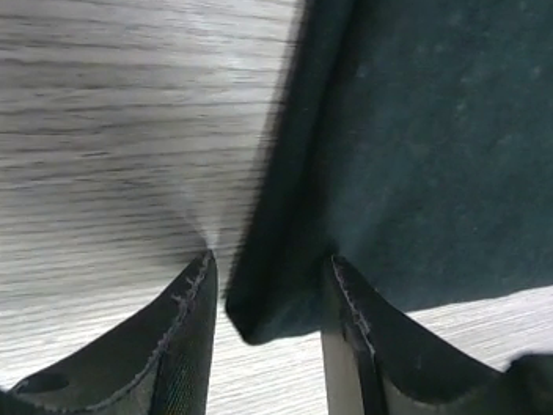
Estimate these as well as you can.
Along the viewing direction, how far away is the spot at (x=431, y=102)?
0.140 m.
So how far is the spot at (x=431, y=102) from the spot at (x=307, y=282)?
0.053 m.
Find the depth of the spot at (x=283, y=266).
0.150 m.
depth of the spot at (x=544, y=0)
0.138 m.
